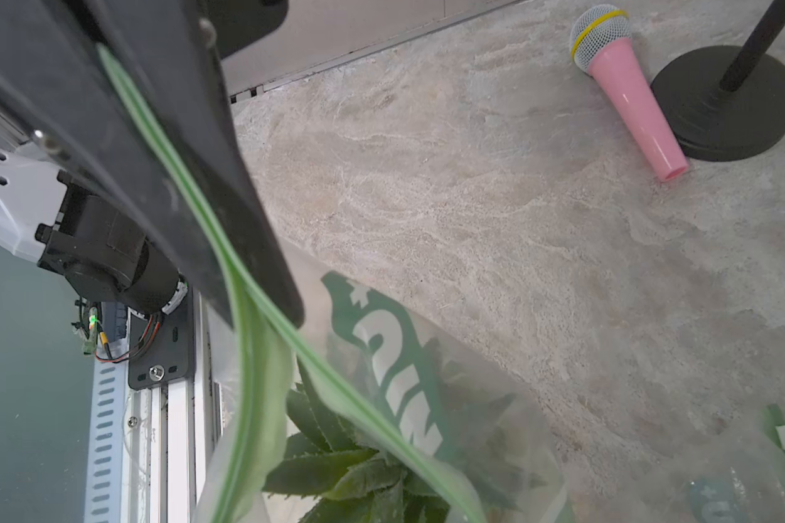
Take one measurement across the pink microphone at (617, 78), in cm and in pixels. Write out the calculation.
Actual size ≈ 16.8 cm
Opposite edges: (589, 9), (657, 176)
Size in the image = √((657 - 589)² + (176 - 9)²) = 180 px
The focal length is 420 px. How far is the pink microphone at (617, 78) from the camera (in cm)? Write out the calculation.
Distance from the camera = focal length · actual size / size in the image = 420 · 16.8 / 180 = 39.2 cm
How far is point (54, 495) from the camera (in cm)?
42.9
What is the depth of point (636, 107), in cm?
38.7
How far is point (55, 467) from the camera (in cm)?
44.1
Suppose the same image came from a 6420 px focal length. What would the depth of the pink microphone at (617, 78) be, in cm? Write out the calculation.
Distance from the camera = focal length · actual size / size in the image = 6420 · 16.8 / 180 = 599.2 cm
